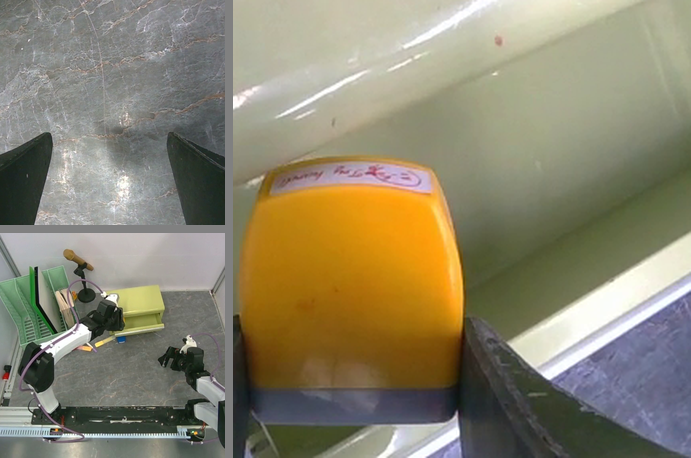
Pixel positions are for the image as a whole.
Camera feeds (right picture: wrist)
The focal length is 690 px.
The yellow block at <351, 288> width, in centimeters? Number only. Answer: 4.2
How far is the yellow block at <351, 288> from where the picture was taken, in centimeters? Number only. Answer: 12.7
